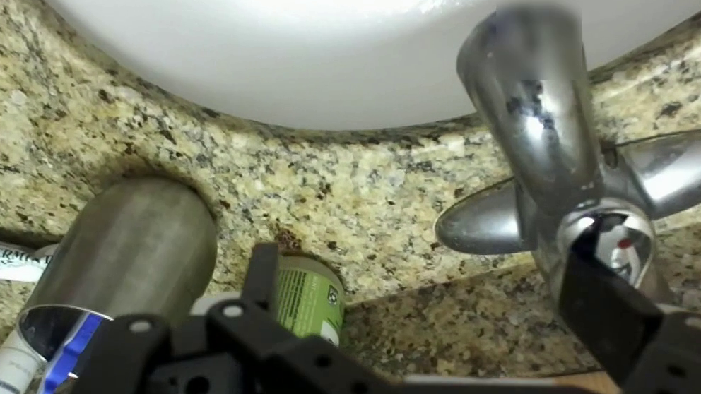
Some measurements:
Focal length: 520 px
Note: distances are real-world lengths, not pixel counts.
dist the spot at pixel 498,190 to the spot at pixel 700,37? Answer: Approx. 4.5 inches
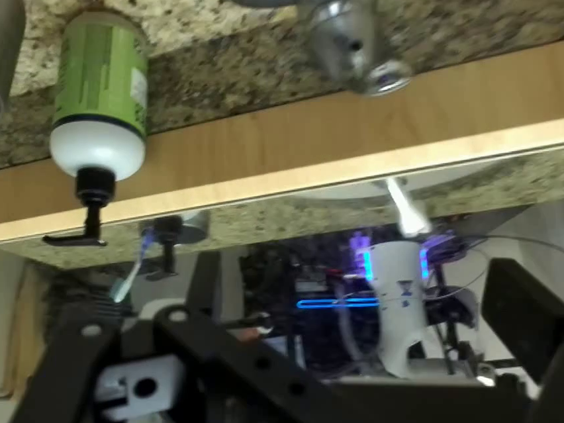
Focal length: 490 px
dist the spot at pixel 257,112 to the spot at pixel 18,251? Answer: Approx. 10.8 inches
